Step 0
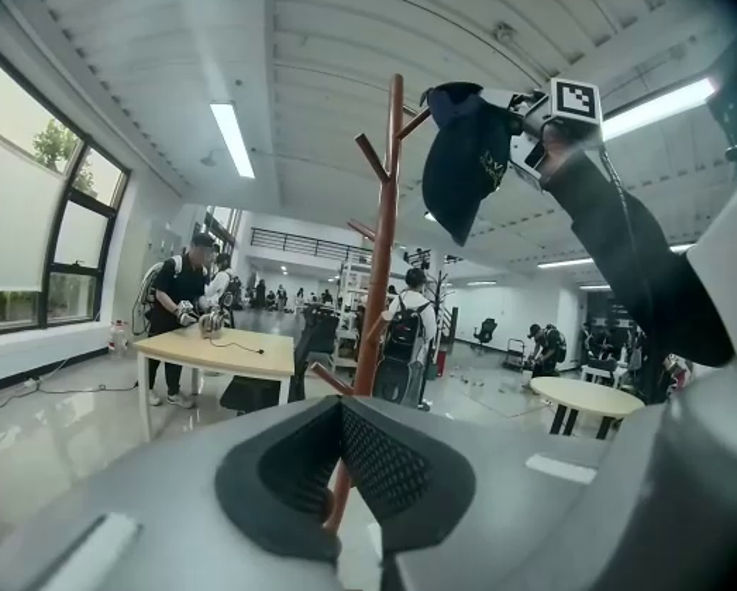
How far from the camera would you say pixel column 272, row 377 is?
3.4 feet.
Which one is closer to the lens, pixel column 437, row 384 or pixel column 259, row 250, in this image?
Pixel column 437, row 384.
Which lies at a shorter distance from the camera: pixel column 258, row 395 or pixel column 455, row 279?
Pixel column 258, row 395.
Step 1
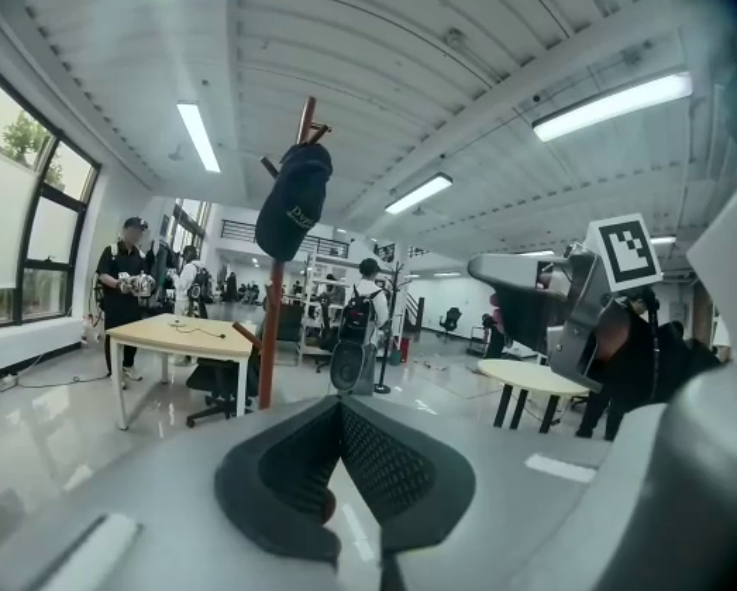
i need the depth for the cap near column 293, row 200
1.2 feet.
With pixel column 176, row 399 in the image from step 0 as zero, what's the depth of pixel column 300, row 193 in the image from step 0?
6.0 feet.
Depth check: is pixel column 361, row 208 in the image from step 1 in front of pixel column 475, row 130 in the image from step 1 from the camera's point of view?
No.
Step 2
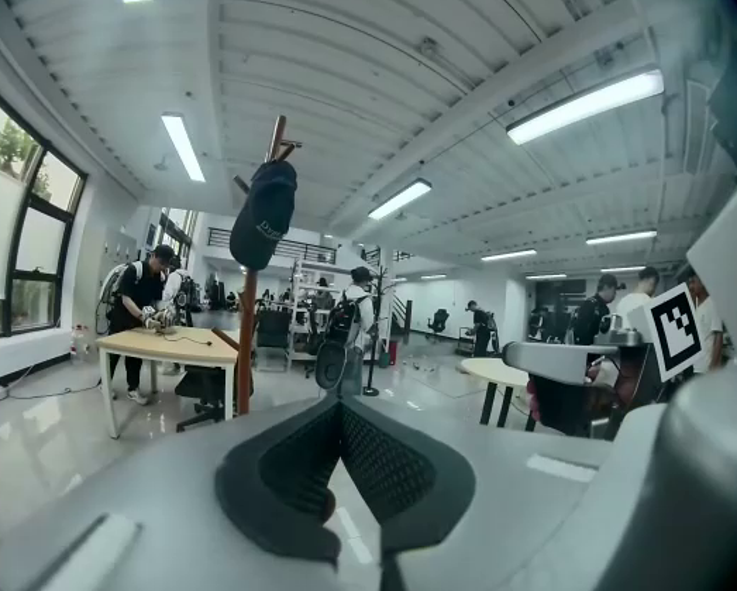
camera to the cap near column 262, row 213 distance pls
1.3 feet.
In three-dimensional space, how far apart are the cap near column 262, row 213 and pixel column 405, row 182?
8.9 feet.
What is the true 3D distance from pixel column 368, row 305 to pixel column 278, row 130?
5.5 feet.
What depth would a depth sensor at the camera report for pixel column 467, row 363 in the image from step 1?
14.9 feet.
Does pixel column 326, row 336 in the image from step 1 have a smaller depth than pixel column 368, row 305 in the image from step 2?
No.
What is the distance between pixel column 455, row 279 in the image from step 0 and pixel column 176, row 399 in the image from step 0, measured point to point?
19.1 feet.
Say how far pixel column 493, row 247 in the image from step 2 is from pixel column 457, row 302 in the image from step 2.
5.7 feet.
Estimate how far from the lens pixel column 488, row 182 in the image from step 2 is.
7.9 feet.
